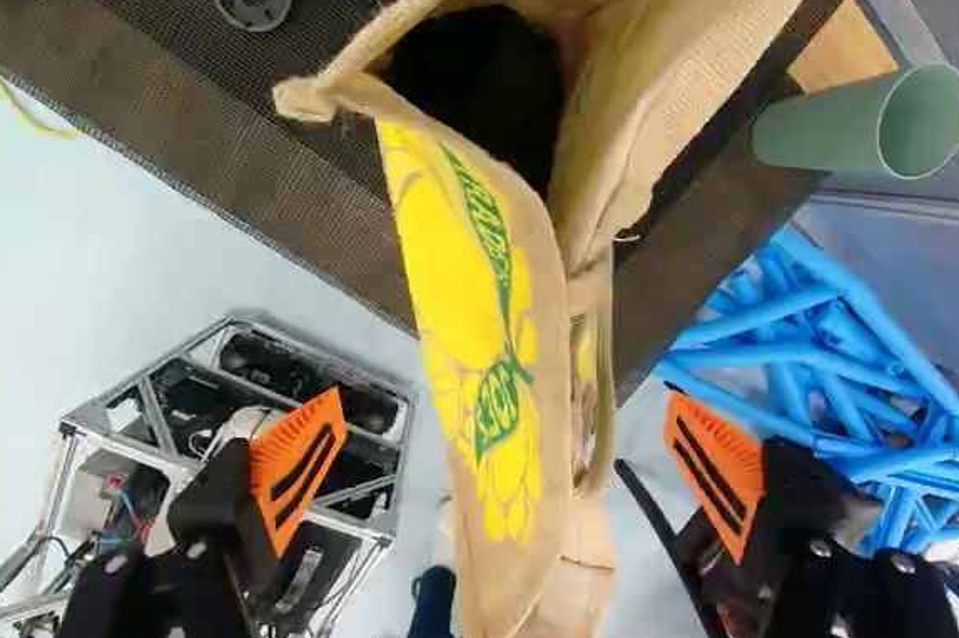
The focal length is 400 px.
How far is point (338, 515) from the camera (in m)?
0.758
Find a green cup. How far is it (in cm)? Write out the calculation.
Position in the image: (896, 124)
Edges: (851, 83), (875, 175)
Apparent span = √((875 - 851)² + (175 - 83)²) = 95 px
Real span ≈ 8.2 cm
Depth = focal length · real span / apparent span = 400 · 8.2 / 95 = 34.5 cm
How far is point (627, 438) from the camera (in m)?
1.427
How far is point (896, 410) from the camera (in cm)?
131.1
